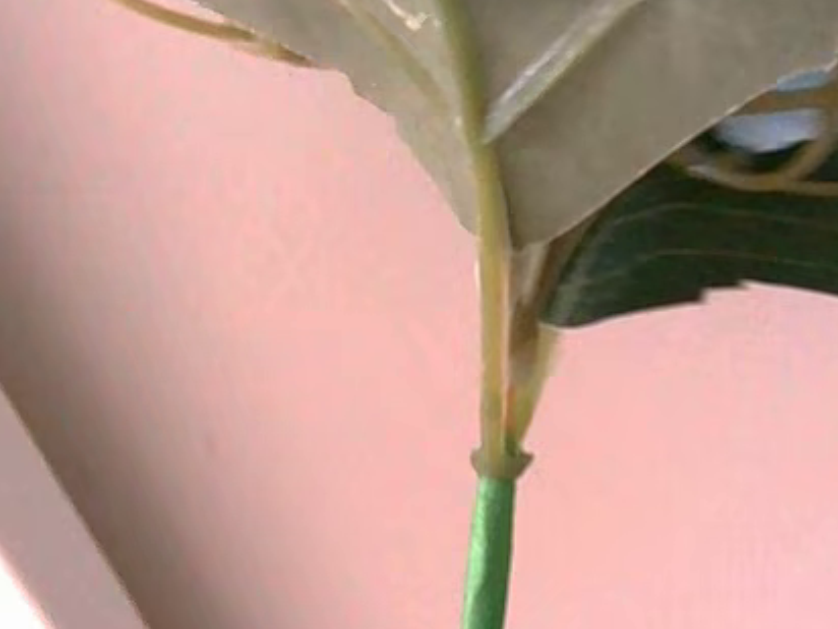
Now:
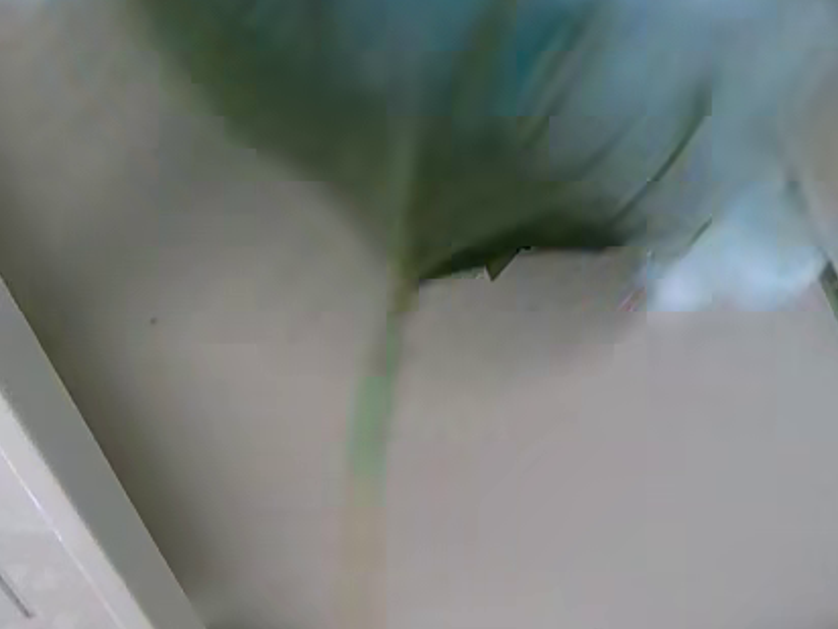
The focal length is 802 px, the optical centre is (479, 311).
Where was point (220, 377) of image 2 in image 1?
[294, 508]
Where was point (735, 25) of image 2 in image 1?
out of view
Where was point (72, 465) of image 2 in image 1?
out of view
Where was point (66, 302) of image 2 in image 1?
[100, 414]
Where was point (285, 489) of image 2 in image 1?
out of view
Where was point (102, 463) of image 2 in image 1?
[143, 623]
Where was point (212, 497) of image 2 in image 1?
out of view
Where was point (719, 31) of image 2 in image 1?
out of view
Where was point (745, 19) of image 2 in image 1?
out of view
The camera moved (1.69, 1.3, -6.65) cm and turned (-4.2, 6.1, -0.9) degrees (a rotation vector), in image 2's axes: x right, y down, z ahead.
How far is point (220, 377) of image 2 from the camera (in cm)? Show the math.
In image 1: (294, 508)
Lens distortion: small
Without the rotation = (294, 508) rotated by (4.2, -6.1, 0.9) degrees = (202, 448)
Shift in y = 448 - 377 = 71 px
Pixels from centre = 448 - 311 = 137 px
Depth = (focal length × move down - pixels from centre × move ahead) / shift = (802 × 1.3 - 137 × (-6.65)) / 71 = (1042.6 - (-911.05)) / 71 = 1953.65 / 71 = 27.5 cm
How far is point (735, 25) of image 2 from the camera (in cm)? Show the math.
In image 1: out of view, so can't triangulate
Depth ≈ 18.1 cm
